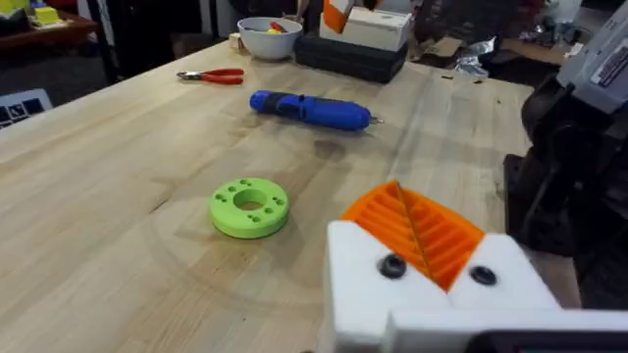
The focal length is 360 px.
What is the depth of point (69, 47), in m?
3.277
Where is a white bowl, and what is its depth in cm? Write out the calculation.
Location: (270, 36)
Edge pixels: (240, 36), (295, 40)
Size in the image = sqrt((295 - 240)^2 + (40 - 36)^2) = 55 px
True size: about 12.2 cm
Depth = focal length * true size / size in the image = 360 * 12.2 / 55 = 79.9 cm
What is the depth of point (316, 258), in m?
0.365
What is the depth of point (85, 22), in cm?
136.7
